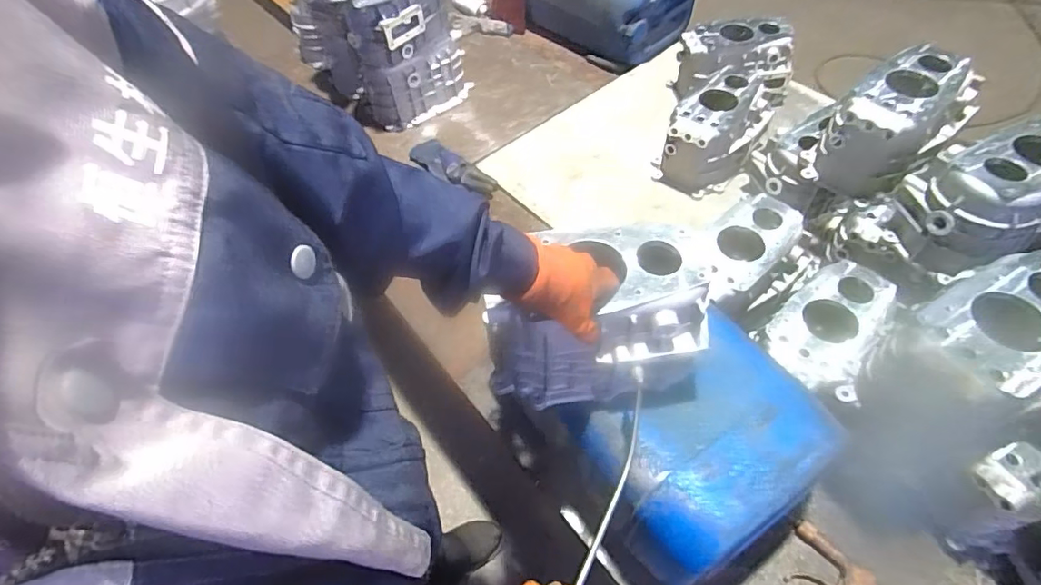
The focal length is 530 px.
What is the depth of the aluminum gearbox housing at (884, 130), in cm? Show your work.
Endpoints: (820, 186), (968, 58)
Real span ≈ 33.0 cm
Apparent span = √((968 - 820)² + (186 - 58)²) = 196 px
Distance = focal length · real span / apparent span = 530 · 33.0 / 196 = 89.2 cm
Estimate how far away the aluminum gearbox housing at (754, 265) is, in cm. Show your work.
Endpoints: (747, 198), (746, 318)
Real span ≈ 21.3 cm
Apparent span = √((747 - 746)² + (318 - 198)²) = 120 px
Distance = focal length · real span / apparent span = 530 · 21.3 / 120 = 94.1 cm
